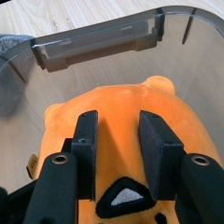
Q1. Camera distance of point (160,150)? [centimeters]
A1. 7.4 centimeters.

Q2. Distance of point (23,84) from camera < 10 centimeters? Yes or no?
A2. No.

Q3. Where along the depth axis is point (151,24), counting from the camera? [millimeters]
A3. 151 millimeters.

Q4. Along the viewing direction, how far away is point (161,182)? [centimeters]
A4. 7.6 centimeters.

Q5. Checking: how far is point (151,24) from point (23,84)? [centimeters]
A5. 10.6 centimeters.

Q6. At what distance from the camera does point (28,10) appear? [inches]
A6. 14.6 inches.

